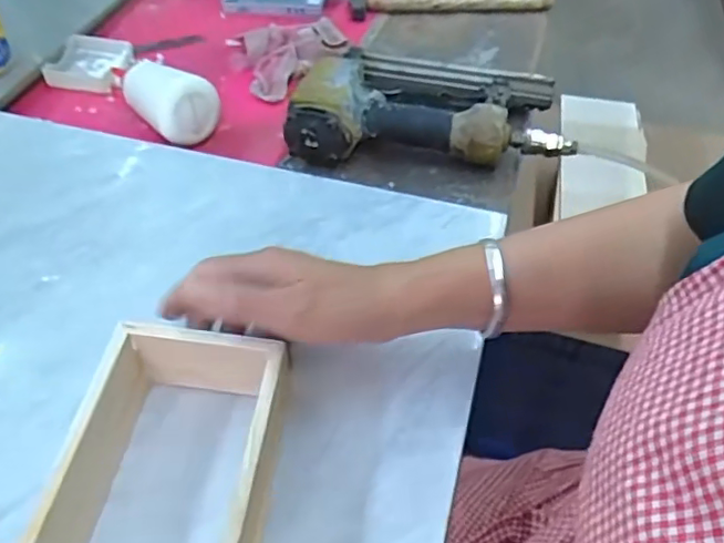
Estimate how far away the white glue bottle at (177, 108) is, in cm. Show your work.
Opposite edges: (121, 89), (219, 119)
True size ~ 9.9 cm
Size in the image = sqrt((219 - 121)**2 + (119 - 89)**2) = 102 px
Focal length ~ 620 px
Depth = focal length * true size / size in the image = 620 * 9.9 / 102 = 60.2 cm
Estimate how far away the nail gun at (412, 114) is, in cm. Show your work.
Opposite edges: (285, 141), (576, 143)
True size ~ 27.8 cm
Size in the image = sqrt((576 - 285)**2 + (143 - 141)**2) = 291 px
Depth = focal length * true size / size in the image = 620 * 27.8 / 291 = 59.2 cm
